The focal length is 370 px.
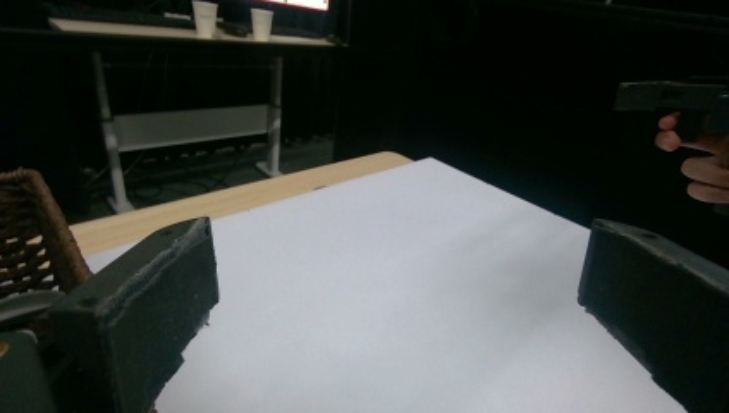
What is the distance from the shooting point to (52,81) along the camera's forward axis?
1114mm

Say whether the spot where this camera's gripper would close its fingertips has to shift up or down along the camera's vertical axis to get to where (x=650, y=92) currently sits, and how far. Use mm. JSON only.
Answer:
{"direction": "up", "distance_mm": 108}

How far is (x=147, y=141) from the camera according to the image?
62.46 inches

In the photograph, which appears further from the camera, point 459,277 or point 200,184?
point 200,184

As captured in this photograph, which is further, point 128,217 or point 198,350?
point 128,217

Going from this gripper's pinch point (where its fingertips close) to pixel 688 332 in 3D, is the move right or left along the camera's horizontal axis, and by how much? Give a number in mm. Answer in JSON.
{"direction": "right", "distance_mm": 47}

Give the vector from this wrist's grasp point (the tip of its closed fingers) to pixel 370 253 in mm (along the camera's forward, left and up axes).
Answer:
(320, 2, -49)

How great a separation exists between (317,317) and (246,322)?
6.1 centimetres

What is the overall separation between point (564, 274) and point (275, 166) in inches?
69.26

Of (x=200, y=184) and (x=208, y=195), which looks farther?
(x=200, y=184)

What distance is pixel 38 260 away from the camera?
0.889ft

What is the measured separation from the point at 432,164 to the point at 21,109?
1.23 meters

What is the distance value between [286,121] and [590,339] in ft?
7.46

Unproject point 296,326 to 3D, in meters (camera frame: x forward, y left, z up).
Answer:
(0.326, 0.058, -0.106)

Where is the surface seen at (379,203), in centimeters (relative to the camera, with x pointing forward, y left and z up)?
(54.1, -2.4, 0.3)

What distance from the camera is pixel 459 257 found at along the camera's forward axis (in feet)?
1.48

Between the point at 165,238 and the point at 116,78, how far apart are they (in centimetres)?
199.1

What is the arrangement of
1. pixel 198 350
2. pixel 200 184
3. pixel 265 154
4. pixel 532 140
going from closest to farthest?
1. pixel 198 350
2. pixel 532 140
3. pixel 200 184
4. pixel 265 154

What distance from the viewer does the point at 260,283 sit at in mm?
367

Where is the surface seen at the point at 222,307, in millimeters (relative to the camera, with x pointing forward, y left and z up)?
(333, 126, -91)

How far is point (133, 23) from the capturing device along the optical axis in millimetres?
1261

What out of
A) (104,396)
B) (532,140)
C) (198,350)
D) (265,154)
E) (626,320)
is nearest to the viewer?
(104,396)

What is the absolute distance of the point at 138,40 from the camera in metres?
1.05

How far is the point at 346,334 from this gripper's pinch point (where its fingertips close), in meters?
0.24

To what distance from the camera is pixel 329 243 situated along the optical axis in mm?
440

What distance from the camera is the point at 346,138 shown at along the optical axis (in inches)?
67.29

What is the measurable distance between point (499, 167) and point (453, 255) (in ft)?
2.40
